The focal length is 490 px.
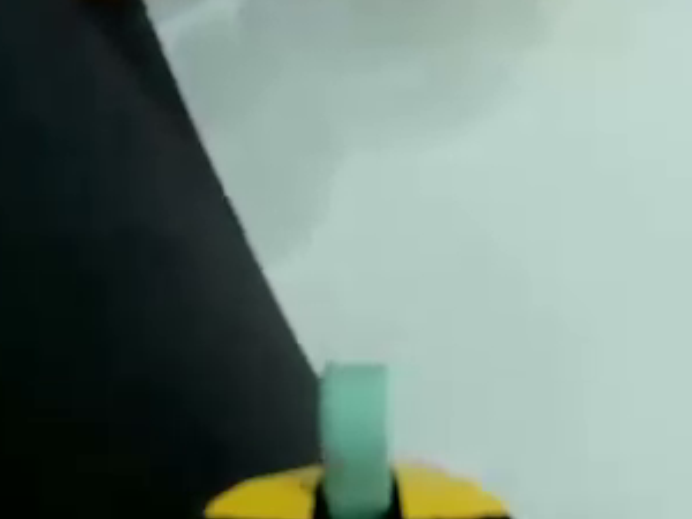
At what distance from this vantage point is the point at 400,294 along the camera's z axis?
365 mm

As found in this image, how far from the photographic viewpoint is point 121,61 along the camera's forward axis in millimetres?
252

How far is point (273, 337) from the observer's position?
31.2 cm

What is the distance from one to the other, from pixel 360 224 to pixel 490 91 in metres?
0.140

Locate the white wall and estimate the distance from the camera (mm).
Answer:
(635, 185), 339 mm

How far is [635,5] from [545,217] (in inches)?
8.01

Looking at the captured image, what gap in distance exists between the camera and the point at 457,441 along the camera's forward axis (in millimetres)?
384

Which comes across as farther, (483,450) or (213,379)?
(483,450)

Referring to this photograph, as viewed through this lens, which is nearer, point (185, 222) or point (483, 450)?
point (185, 222)

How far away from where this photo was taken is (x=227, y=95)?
0.347m

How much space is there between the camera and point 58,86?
0.175 metres

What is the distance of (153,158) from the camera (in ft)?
0.822

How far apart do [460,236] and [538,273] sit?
0.230 ft

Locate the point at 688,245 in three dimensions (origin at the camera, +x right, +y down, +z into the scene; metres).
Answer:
(0.295, -0.009, 0.344)

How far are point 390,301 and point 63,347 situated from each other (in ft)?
0.878

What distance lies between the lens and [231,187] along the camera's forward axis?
358mm

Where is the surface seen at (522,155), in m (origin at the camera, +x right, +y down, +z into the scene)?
(0.132, -0.077, 0.342)

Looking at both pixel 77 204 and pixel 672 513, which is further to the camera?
pixel 672 513
